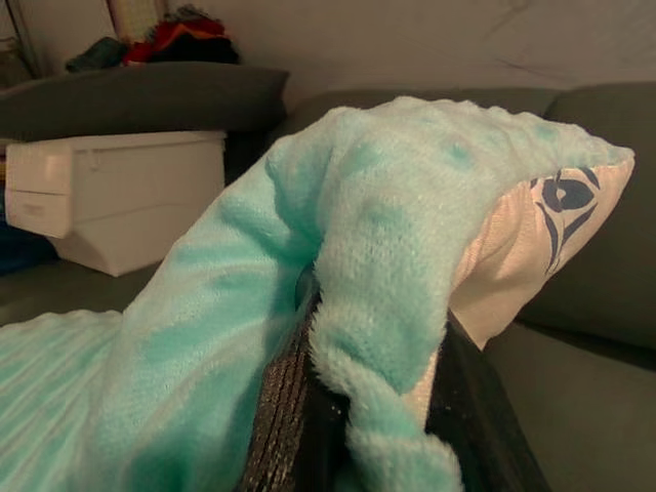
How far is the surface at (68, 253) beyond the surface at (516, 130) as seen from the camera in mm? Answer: It's 831 mm deeper.
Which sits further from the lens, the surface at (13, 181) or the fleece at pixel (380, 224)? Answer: The surface at (13, 181).
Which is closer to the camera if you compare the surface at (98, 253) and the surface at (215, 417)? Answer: That's the surface at (215, 417).
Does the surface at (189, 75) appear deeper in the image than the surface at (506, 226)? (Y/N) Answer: Y
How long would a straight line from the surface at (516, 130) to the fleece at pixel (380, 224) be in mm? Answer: Around 109 mm.
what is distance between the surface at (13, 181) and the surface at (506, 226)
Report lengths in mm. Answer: About 1129 mm, straight-line.
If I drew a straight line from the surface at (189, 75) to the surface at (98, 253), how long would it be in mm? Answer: Approximately 434 mm.
